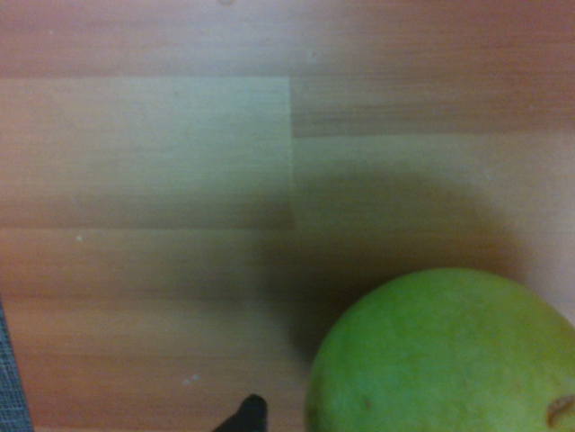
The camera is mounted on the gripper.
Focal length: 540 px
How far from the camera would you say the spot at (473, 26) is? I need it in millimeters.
roughly 136 millimeters

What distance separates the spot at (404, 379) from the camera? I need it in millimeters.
roughly 112 millimeters

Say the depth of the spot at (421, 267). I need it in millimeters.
roughly 157 millimeters

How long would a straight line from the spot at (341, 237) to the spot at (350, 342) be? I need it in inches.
roughly 1.5 inches

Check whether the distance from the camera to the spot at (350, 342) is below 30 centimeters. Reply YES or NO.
YES

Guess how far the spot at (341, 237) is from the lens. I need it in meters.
roughly 0.156 meters

